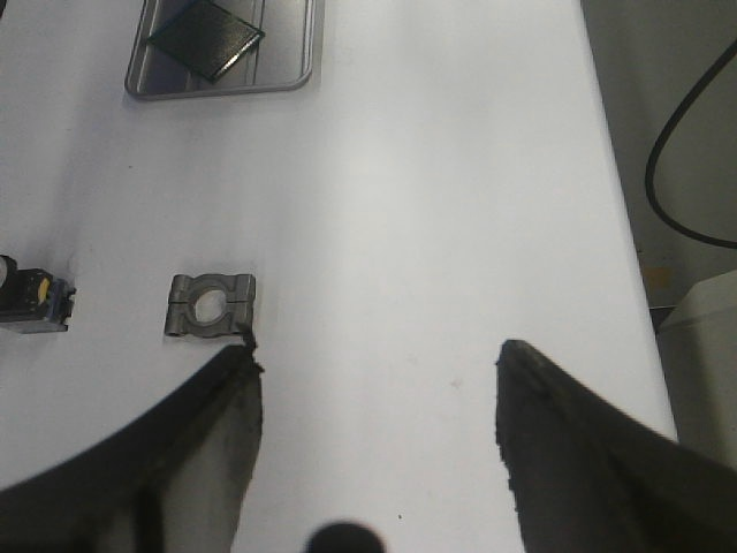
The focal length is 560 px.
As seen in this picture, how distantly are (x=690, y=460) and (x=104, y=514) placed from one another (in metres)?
0.071

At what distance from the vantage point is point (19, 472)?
1.086 ft

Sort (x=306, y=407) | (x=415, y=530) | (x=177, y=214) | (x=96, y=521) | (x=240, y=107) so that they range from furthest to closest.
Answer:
(x=240, y=107) > (x=177, y=214) > (x=306, y=407) > (x=415, y=530) > (x=96, y=521)

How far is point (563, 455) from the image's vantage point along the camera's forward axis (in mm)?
88

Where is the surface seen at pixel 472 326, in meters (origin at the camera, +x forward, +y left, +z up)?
(0.330, -0.060, -0.044)

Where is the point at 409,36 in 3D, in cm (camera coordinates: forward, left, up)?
(42.8, -3.0, 16.2)

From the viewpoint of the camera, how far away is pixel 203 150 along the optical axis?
1.347 ft

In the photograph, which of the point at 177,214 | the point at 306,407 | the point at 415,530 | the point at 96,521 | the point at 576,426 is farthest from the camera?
the point at 177,214

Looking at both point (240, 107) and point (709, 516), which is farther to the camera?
point (240, 107)

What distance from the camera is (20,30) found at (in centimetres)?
49.0

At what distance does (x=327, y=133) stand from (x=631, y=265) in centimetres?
21.7

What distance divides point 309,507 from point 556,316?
6.80 inches

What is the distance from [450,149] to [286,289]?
0.475ft

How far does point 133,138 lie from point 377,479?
11.78 inches

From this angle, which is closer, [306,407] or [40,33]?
[306,407]

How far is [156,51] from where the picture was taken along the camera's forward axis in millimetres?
454

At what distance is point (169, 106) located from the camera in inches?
16.99

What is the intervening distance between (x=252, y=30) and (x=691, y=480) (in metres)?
0.450

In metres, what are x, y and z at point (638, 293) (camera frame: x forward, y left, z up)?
(0.325, -0.154, -0.024)

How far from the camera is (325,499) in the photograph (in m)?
0.303

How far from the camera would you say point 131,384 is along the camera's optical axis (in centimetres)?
34.4

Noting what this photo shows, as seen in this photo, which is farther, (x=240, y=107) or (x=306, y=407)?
(x=240, y=107)

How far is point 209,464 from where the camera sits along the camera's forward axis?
0.295 ft
